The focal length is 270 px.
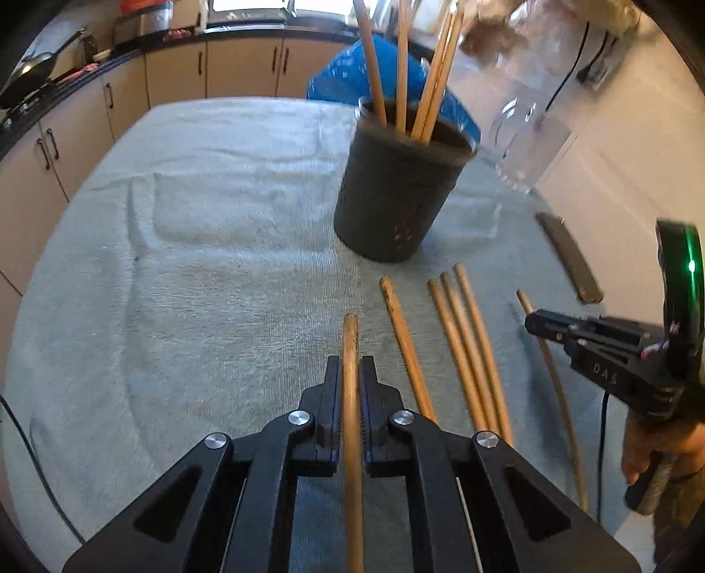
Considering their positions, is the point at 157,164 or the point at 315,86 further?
the point at 315,86

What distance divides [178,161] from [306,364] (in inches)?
9.66

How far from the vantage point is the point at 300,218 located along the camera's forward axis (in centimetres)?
21.0

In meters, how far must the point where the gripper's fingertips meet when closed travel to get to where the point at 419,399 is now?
0.056

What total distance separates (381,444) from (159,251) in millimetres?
192

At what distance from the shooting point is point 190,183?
0.669ft

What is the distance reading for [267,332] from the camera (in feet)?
0.511

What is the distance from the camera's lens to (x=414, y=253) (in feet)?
0.724

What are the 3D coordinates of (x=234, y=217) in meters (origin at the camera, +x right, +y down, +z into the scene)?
(-0.092, -0.060, 0.194)

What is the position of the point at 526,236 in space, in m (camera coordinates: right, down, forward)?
(0.230, -0.077, 0.298)

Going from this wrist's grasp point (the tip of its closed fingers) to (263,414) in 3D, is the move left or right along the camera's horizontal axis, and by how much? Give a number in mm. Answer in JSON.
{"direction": "left", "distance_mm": 47}

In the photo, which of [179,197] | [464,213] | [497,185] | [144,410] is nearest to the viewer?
[144,410]

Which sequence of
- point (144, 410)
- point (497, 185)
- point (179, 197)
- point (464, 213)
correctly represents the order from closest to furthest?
point (144, 410) < point (179, 197) < point (464, 213) < point (497, 185)

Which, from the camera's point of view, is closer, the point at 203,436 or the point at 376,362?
the point at 203,436

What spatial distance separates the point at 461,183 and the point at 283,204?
0.775 ft

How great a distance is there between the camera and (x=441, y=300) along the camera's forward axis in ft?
0.642

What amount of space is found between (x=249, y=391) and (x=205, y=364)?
0.031 metres

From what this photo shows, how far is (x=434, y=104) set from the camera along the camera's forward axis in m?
0.156

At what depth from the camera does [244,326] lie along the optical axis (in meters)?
0.154

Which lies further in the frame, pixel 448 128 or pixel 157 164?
pixel 157 164

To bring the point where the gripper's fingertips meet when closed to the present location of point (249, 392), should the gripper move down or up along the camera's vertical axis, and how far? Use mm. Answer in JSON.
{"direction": "down", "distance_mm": 19}

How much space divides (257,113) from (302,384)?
0.352 meters

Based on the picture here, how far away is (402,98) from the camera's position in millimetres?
155

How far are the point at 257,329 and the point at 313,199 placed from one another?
127 mm

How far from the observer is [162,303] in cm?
14.5

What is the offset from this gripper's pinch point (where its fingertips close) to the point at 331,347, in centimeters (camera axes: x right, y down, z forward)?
(-1.2, -0.2, 3.0)

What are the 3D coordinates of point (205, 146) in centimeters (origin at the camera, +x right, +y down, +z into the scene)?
(-16.2, -16.4, 23.7)
